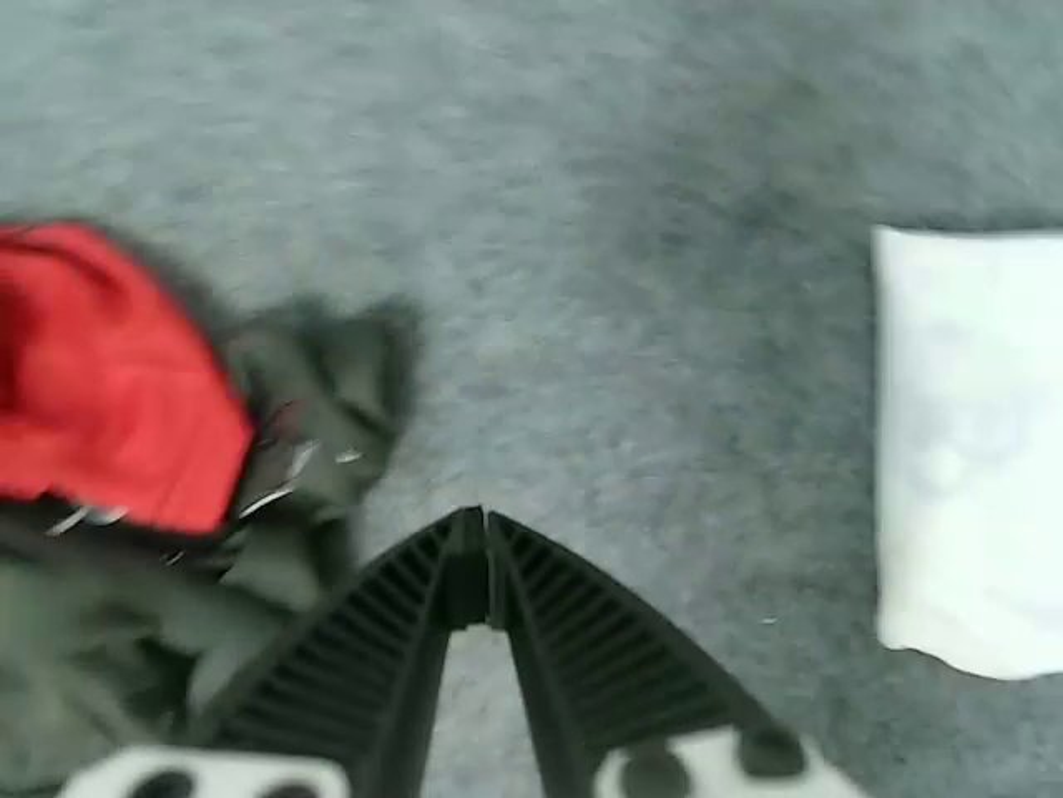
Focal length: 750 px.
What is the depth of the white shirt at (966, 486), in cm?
26.1
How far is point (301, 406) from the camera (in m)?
0.245
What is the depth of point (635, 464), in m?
0.268
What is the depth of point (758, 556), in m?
0.266
